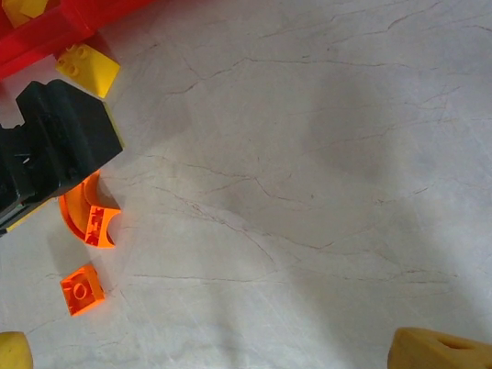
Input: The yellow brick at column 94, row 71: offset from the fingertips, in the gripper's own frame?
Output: Left 3.7 inches; up 1.9 inches; forward 10.0 inches.
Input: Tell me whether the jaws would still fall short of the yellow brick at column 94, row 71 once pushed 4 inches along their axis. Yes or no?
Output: Yes.
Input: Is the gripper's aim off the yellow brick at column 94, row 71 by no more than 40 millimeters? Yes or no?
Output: No.
